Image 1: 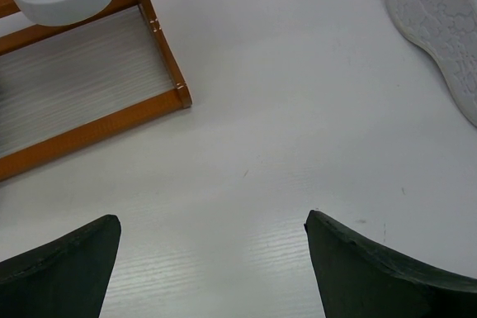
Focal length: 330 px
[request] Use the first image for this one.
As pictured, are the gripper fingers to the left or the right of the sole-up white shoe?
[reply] left
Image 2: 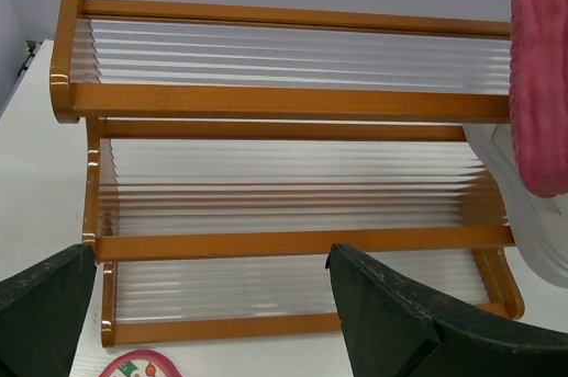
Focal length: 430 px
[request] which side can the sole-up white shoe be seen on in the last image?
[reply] right
